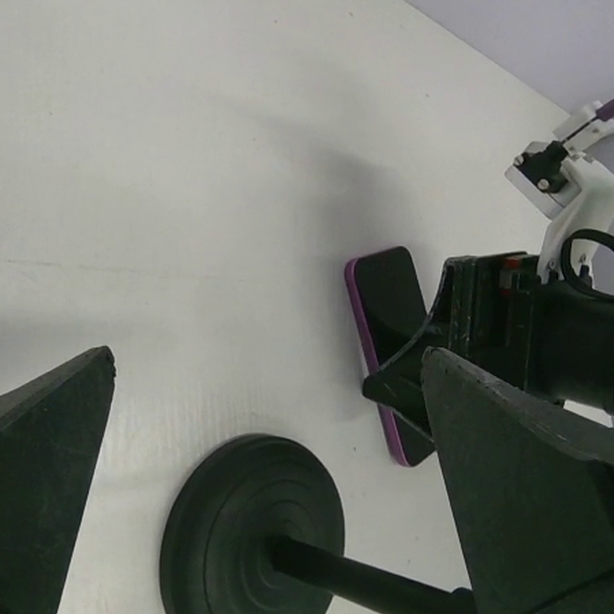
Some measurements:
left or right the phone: right
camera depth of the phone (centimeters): 36.5
